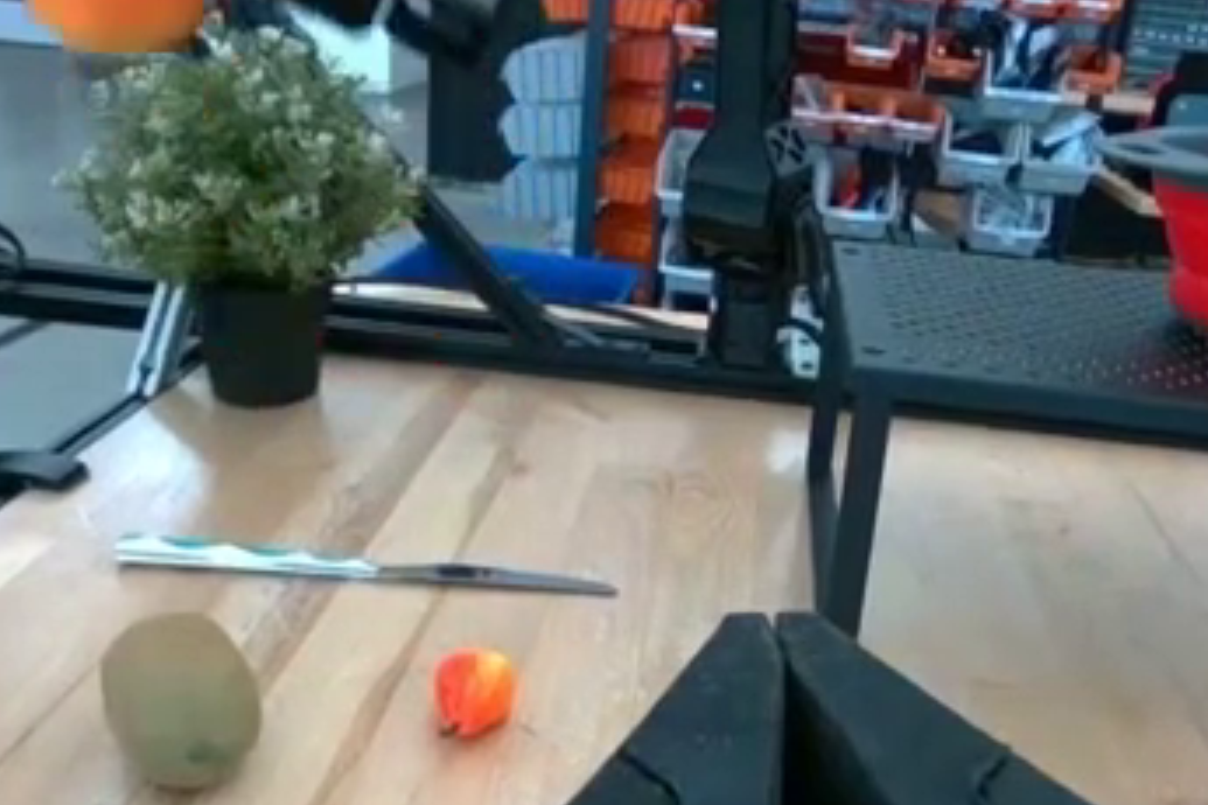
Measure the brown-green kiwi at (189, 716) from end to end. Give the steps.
Actual size ≈ 6.2 cm
Endpoints: (141, 621), (220, 777)
Apparent size = sqrt((220 - 141)^2 + (777 - 621)^2) = 175 px
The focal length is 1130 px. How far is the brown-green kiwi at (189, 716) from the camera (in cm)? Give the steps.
Depth = focal length * actual size / apparent size = 1130 * 6.2 / 175 = 40.0 cm
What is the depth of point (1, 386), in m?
2.782
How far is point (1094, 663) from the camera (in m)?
0.508
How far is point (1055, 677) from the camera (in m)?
0.497
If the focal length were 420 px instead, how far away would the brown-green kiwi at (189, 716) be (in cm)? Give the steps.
Depth = focal length * actual size / apparent size = 420 * 6.2 / 175 = 14.9 cm
